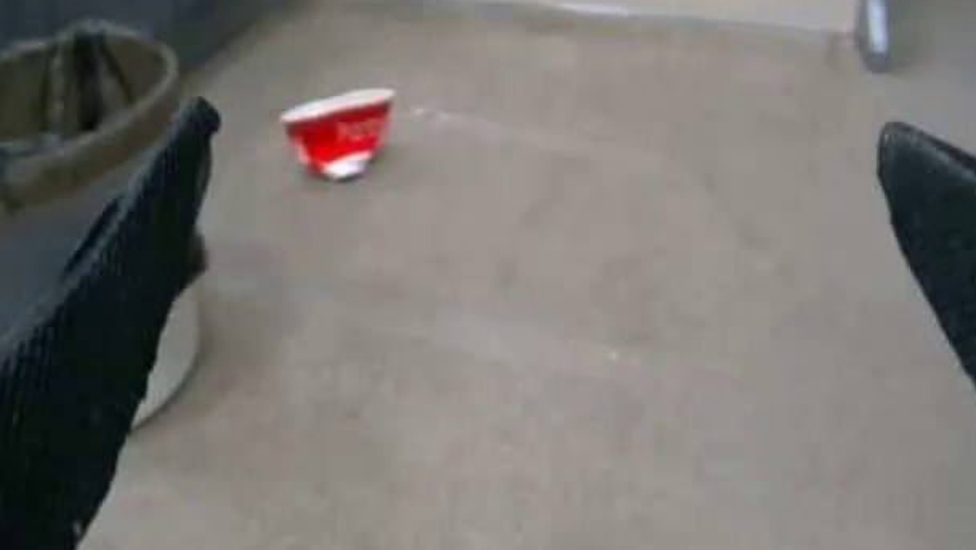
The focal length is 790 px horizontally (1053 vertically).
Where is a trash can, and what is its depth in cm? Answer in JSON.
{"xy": [47, 162], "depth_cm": 64.4}
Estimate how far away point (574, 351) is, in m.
0.84
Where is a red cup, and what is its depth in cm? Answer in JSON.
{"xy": [338, 133], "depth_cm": 112.3}
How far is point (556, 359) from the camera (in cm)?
83.7
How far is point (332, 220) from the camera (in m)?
1.05
